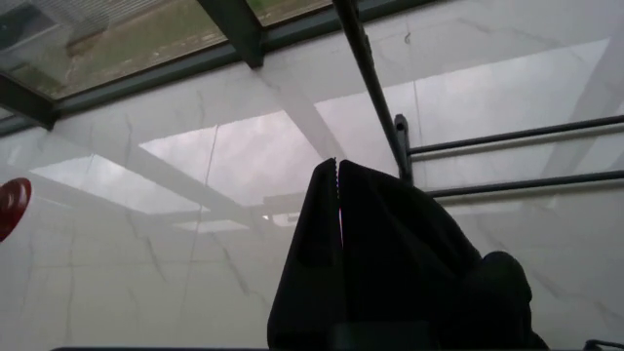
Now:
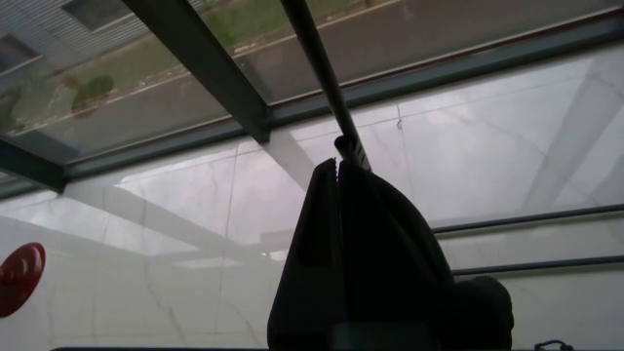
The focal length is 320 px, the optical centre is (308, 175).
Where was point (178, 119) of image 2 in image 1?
[168, 43]
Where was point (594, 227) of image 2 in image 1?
out of view
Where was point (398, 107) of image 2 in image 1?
[407, 20]
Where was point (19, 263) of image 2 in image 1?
[5, 197]
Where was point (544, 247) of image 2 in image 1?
[574, 160]
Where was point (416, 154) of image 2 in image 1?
[424, 68]
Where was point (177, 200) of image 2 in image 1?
[164, 131]
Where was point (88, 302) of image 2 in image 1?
[66, 235]
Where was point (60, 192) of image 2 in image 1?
[50, 129]
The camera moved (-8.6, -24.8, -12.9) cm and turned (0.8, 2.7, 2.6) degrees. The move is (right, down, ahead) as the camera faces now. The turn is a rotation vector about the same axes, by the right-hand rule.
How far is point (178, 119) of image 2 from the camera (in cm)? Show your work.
In image 1: (168, 43)
Lens distortion: small
Corrected for the turn = (168, 43) rotated by (-0.8, -2.7, -2.6) degrees = (145, 52)
Disparity in y = 52 − 119 = -67 px
Pixels from centre = 52 − 175 = -123 px
Depth = (focal length × move down − pixels from centre × move ahead) / disparity = (320 × (-24.8) − (-123) × (-12.9)) / (-67) = (-7936 − 1586.7) / (-67) = -9522.7 / (-67) = 142.1 cm
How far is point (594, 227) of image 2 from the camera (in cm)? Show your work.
In image 1: out of view, so can't triangulate
Estimated depth ≈ 84.3 cm
